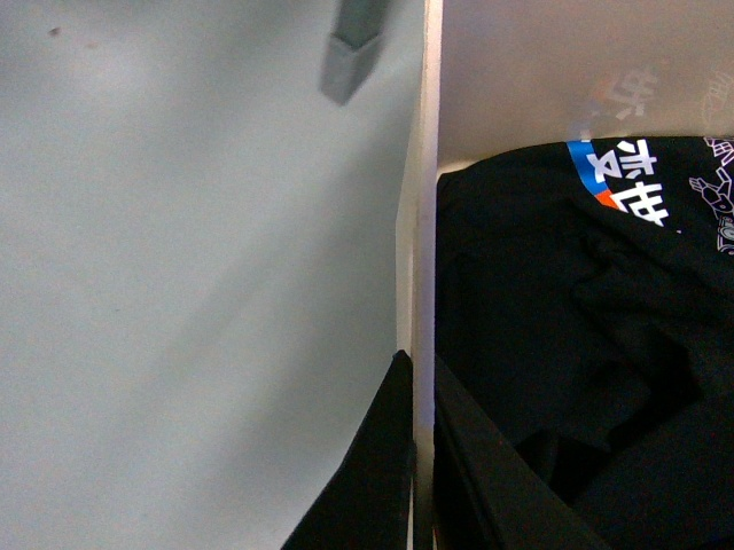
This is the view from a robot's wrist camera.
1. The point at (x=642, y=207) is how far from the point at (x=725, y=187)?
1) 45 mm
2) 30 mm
1
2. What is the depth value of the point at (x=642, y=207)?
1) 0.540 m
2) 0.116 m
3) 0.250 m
3
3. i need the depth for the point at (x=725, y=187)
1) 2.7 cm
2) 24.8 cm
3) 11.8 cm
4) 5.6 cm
2
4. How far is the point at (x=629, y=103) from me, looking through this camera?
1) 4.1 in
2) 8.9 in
2
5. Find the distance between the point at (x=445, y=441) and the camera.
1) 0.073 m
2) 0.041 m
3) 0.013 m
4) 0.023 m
1
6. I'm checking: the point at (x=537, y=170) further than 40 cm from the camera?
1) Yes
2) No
2
